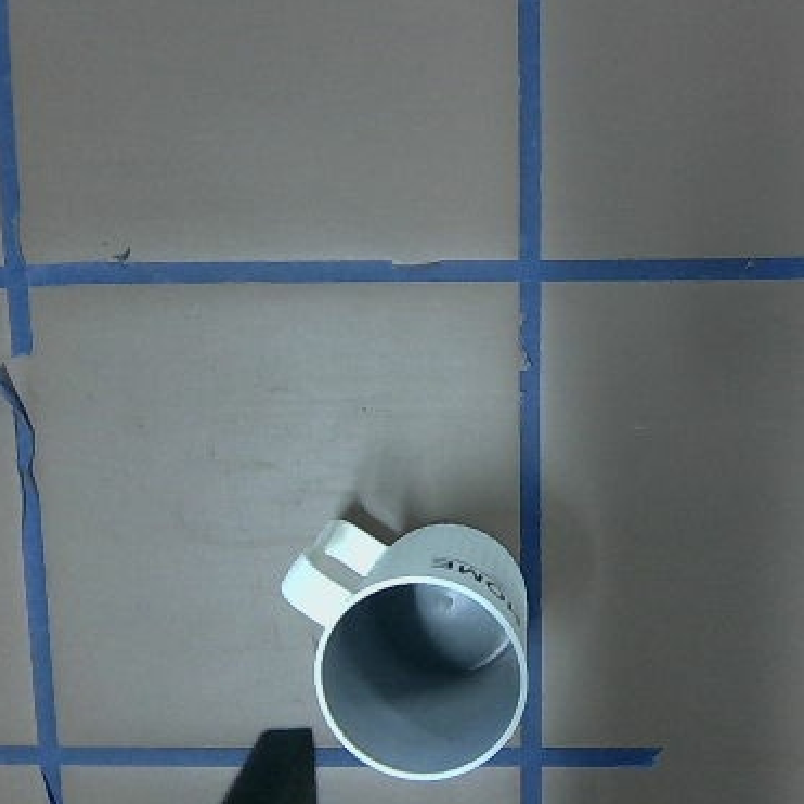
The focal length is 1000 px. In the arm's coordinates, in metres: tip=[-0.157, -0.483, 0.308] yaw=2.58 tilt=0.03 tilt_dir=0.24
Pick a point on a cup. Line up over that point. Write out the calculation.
Cup: pixel (423, 612)
Spot straight below the gripper: (576, 431)
Offset right in the picture ≈ -0.074 m
Offset up in the picture ≈ -0.088 m
Picture right, in the arm's axes = (cos(yaw), sin(yaw)) = (cos(2.58), sin(2.58)) = (-0.846, 0.533)
Picture up, in the arm's axes = (-sin(yaw), cos(yaw)) = (-0.533, -0.846)
Move = offset right · picture right + offset up · picture up = -0.074 · (-0.846, 0.533) + (-0.088) · (-0.533, -0.846) = (0.110, 0.035) m
New position = tip + move = (-0.157, -0.483) + (0.110, 0.035) = (-0.047, -0.448) m
Distance to move = √(0.110² + 0.035²) = 0.115 m
Lined up before the move (within 0.02 m)? 0.115 ≥ 0.02, so no
